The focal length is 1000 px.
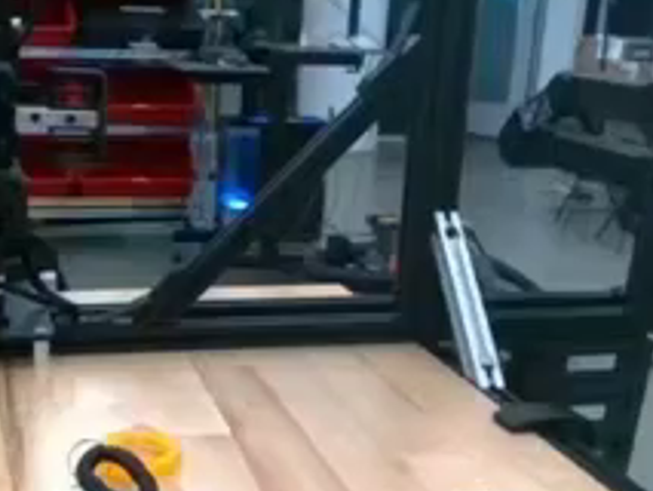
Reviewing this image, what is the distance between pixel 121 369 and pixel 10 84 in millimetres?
249

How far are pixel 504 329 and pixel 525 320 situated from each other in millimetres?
21

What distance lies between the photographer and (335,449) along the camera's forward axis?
0.603m

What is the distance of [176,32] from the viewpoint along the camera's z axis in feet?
14.353

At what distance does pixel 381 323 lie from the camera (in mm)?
824

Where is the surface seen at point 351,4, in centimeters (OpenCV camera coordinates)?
(7.8, -96.9, 426.4)

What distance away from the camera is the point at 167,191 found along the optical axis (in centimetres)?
456.7

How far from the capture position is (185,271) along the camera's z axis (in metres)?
0.758

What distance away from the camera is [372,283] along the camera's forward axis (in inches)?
40.68

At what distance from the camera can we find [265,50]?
13.257 ft

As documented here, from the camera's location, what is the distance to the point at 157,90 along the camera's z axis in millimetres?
4509

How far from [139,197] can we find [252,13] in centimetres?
94.7

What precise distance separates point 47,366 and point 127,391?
0.254 feet

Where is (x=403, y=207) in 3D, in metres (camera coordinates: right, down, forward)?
(0.057, -0.028, 0.810)

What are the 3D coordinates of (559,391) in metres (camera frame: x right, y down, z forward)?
(0.194, 0.125, 0.865)

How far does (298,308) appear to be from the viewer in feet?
2.743
